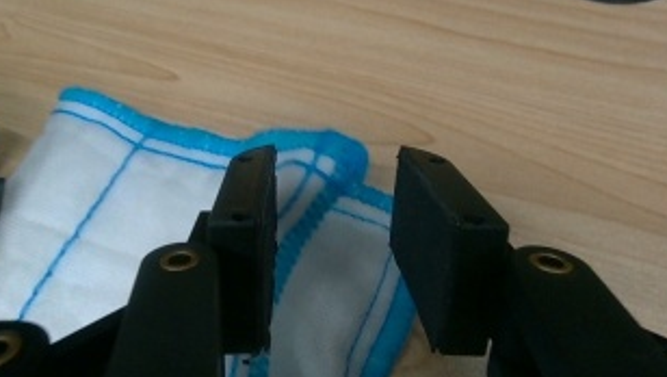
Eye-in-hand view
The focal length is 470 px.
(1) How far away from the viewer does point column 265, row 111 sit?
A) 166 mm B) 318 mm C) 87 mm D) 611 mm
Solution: A
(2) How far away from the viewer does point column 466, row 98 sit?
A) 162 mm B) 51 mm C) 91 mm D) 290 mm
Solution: A
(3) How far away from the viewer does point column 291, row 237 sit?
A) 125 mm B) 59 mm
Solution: A
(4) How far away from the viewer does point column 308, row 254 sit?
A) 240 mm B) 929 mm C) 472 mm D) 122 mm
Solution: D
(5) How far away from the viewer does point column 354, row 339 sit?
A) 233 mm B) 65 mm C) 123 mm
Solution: C
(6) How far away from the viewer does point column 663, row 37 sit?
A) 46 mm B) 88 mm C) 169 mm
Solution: C
